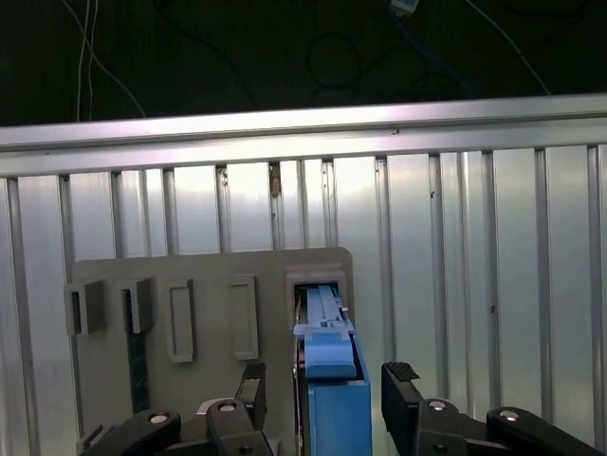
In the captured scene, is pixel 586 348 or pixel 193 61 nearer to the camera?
pixel 586 348

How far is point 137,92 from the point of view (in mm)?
986

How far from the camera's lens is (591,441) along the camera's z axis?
286 mm

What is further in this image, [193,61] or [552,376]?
[193,61]

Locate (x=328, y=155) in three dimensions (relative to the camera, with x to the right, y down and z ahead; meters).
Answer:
(0.020, -0.057, 0.281)

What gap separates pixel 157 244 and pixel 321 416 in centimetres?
20.4

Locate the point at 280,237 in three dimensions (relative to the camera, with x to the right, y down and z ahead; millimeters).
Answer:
(-16, 4, 287)

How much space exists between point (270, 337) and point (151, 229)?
0.121 m

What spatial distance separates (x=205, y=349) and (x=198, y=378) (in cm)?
2.3

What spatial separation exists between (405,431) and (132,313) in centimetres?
20.5

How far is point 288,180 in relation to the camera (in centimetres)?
28.3

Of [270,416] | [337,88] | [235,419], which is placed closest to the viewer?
[235,419]

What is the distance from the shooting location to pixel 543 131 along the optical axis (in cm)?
27.8

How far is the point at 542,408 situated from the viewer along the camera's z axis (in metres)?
0.287

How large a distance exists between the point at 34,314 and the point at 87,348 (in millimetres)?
51

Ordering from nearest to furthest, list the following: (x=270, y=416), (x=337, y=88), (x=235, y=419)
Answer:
(x=235, y=419), (x=270, y=416), (x=337, y=88)

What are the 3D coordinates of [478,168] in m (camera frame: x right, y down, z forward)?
(0.133, -0.048, 0.281)

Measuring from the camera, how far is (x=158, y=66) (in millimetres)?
987

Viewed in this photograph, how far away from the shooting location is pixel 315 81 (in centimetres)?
98.6

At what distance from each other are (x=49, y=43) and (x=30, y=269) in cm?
100.4

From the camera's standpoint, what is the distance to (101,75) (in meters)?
0.989

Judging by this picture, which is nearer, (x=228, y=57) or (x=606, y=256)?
(x=606, y=256)

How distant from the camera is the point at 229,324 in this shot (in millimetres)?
276
